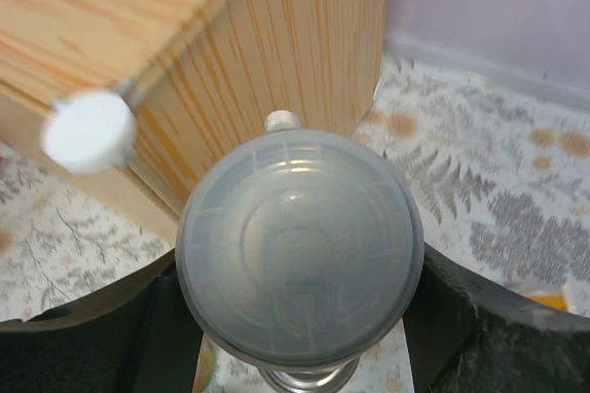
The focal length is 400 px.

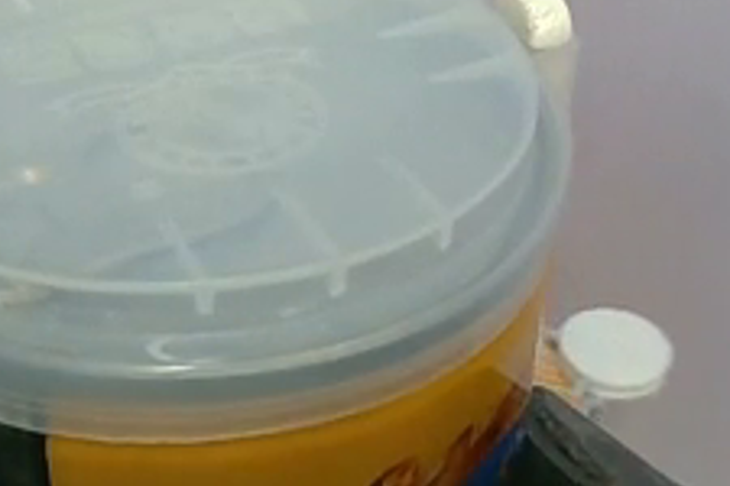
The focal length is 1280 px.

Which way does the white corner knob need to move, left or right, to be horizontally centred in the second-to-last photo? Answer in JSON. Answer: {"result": "right"}
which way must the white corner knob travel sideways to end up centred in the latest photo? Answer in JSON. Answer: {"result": "left"}
